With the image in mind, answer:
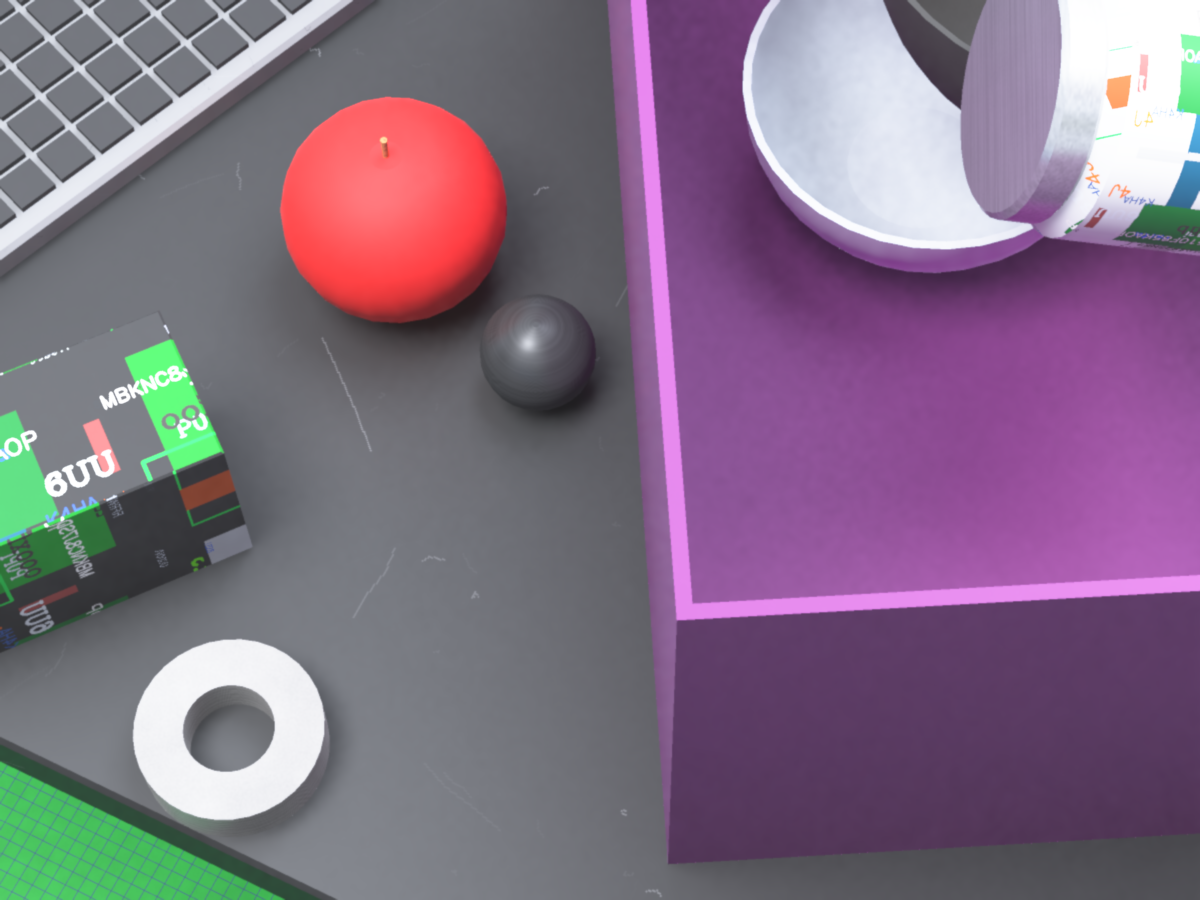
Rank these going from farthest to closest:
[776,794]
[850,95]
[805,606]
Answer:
[850,95] → [776,794] → [805,606]

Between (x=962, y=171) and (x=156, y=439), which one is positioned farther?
(x=962, y=171)

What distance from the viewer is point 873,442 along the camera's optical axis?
1.020 meters

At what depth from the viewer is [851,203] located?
1.060 m

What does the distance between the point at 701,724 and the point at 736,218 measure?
0.289m

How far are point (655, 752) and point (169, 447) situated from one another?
200mm

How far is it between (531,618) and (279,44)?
0.259 meters

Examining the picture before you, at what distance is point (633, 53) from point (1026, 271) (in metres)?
0.259

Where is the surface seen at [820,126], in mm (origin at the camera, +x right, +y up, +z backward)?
(85, 125, -1071)

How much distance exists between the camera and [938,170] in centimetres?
106.7

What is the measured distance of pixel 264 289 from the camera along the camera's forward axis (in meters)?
1.055

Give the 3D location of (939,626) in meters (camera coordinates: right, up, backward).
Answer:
(0.094, -0.049, -0.771)

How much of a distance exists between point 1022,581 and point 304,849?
0.893 feet

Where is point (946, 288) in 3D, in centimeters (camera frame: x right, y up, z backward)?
(13.1, 6.1, -104.8)

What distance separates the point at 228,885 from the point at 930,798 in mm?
870

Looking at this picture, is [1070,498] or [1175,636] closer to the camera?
[1175,636]

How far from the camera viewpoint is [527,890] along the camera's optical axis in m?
0.951

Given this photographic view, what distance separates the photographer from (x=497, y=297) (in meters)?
1.052

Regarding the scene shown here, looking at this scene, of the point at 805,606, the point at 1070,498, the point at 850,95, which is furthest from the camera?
the point at 850,95

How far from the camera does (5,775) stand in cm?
172.7

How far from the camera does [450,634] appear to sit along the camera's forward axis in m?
0.992

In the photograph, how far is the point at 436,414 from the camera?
1.031 metres
